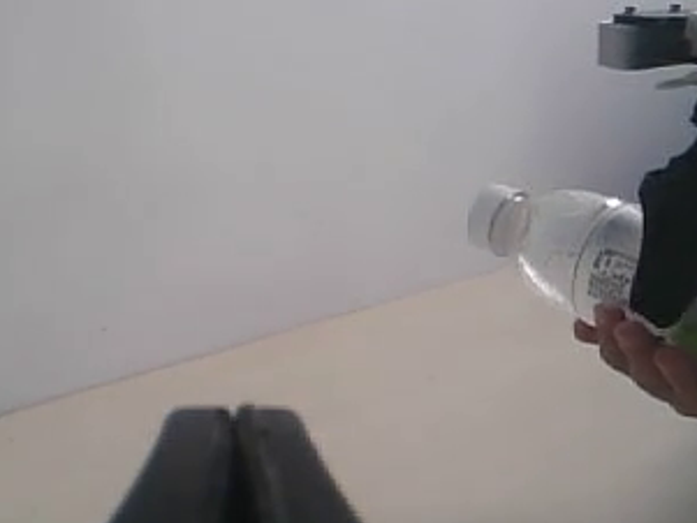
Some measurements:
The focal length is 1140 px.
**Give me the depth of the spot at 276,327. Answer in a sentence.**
The camera is 93.8 centimeters from the spot at 276,327.

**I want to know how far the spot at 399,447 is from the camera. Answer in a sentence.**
It's roughly 74.6 centimeters from the lens.

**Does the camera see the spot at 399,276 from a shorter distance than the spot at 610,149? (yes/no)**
yes

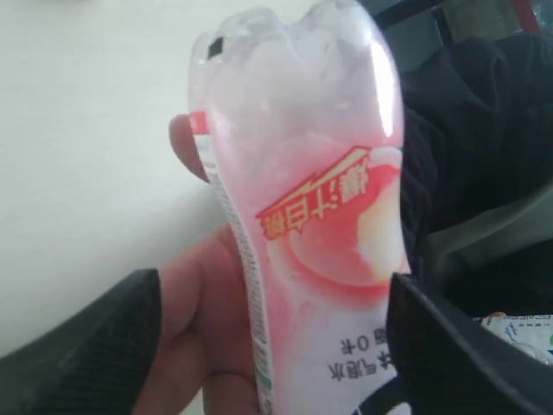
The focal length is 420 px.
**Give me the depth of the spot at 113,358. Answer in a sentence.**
The camera is 8.8 centimeters from the spot at 113,358.

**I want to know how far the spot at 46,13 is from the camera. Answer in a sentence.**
It's roughly 28.1 centimeters from the lens.

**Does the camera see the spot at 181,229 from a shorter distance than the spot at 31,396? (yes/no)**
no

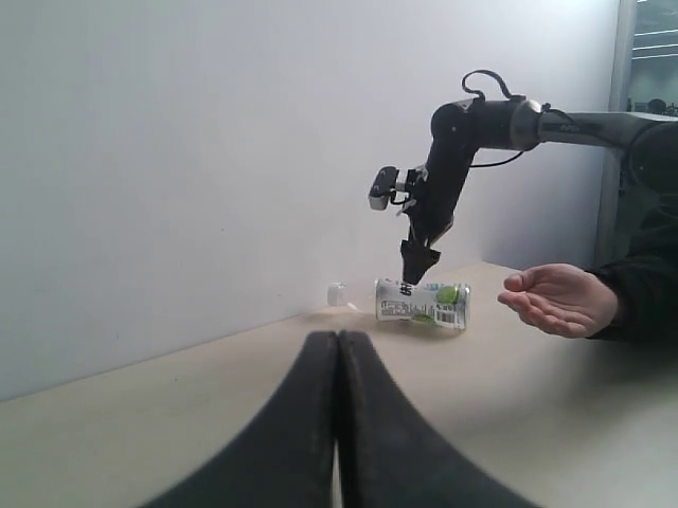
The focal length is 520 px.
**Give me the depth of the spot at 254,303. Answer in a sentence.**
The camera is 80.6 centimeters from the spot at 254,303.

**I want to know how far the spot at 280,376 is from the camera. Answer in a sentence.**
It's roughly 66.6 centimeters from the lens.

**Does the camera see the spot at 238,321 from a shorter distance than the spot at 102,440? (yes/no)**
no

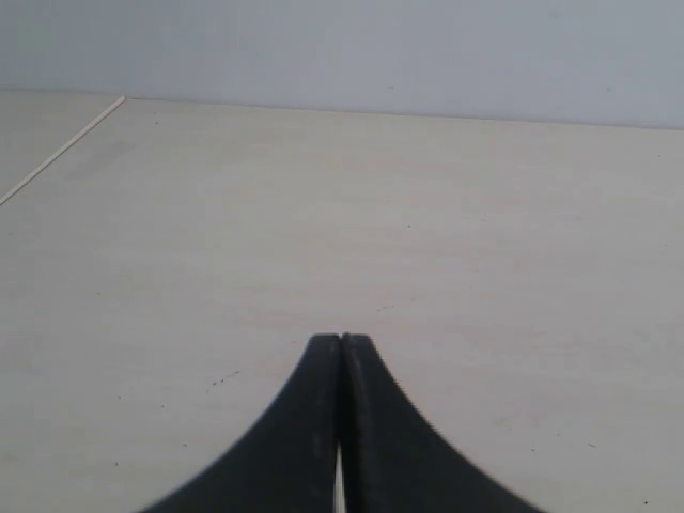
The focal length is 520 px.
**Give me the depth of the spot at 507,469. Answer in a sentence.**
The camera is 28.3 centimeters from the spot at 507,469.

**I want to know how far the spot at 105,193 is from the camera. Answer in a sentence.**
It's roughly 51.4 centimeters from the lens.

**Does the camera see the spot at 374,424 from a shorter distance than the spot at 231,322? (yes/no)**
yes

